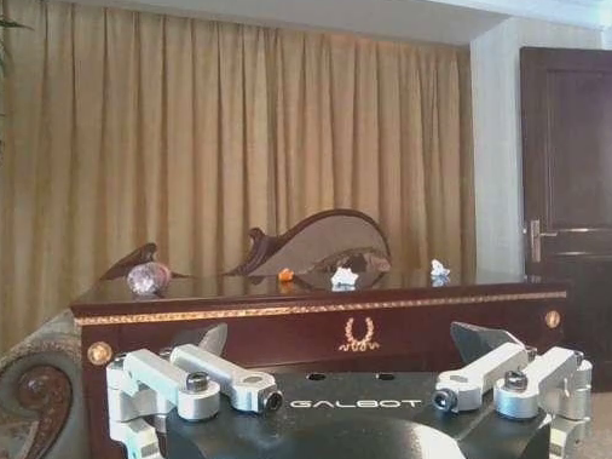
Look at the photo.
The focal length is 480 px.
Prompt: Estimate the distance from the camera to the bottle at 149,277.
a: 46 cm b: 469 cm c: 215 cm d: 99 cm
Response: d

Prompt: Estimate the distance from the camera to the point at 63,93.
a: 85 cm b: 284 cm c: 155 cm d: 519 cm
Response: b

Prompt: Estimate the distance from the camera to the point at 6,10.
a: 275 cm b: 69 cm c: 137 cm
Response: a

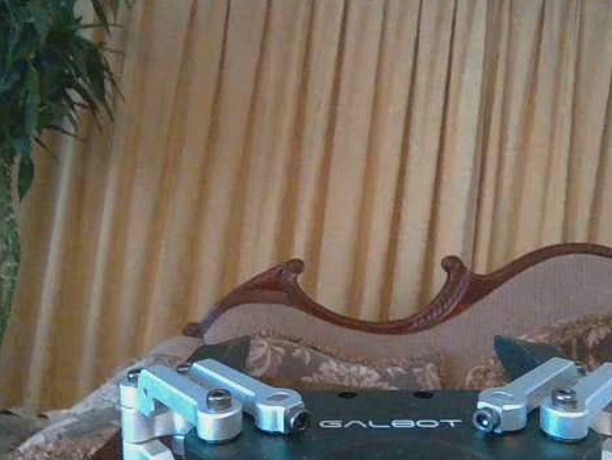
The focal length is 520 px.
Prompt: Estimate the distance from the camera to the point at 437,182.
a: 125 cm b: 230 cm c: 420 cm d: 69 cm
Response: b

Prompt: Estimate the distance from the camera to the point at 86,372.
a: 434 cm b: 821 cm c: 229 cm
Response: c

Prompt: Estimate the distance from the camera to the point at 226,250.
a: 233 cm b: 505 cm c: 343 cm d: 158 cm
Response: a

